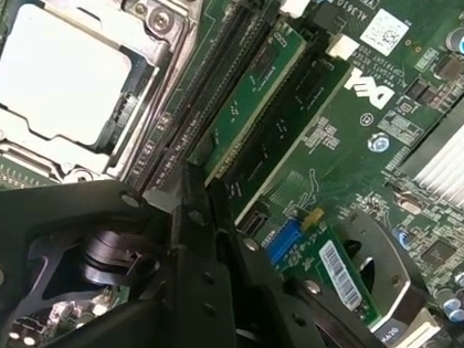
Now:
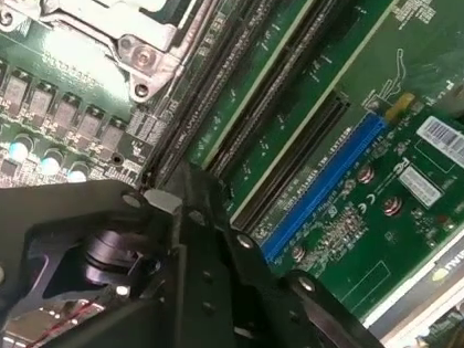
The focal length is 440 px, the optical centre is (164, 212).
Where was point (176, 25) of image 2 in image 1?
[109, 153]
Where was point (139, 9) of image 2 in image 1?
[75, 142]
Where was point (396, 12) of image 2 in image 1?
[305, 140]
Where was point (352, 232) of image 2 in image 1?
hidden
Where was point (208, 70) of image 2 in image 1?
[142, 185]
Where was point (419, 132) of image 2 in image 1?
[320, 253]
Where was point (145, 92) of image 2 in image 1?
hidden
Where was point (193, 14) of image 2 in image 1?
[126, 142]
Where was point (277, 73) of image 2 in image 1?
hidden
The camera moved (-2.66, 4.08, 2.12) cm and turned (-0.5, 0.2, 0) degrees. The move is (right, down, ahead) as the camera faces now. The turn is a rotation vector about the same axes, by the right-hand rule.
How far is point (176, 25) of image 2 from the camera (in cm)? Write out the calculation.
Same point in image 1: (109, 153)
Lens distortion: small
Corrected for the turn = (109, 153) rotated by (0.5, -0.2, 0) degrees = (107, 149)
Parallax in y = 149 - 25 = 124 px
Pixels from centre = 149 - 212 = -63 px
Depth = (focal length * move down - pixels from centre * move ahead) / parallax = (440 * 4.08 - (-63) * 2.12) / 124 = (1795.2 - (-133.56)) / 124 = 1928.76 / 124 = 15.6 cm
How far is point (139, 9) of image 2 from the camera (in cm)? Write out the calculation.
Same point in image 1: (75, 142)
Lens distortion: small
Corrected for the turn = (75, 142) rotated by (0.5, -0.2, 0) degrees = (73, 138)
Parallax in y = 138 - 9 = 129 px
Pixels from centre = 138 - 212 = -74 px
Depth = (focal length * move down - pixels from centre * move ahead) / parallax = (440 * 4.08 - (-74) * 2.12) / 129 = (1795.2 - (-156.88)) / 129 = 1952.08 / 129 = 15.1 cm
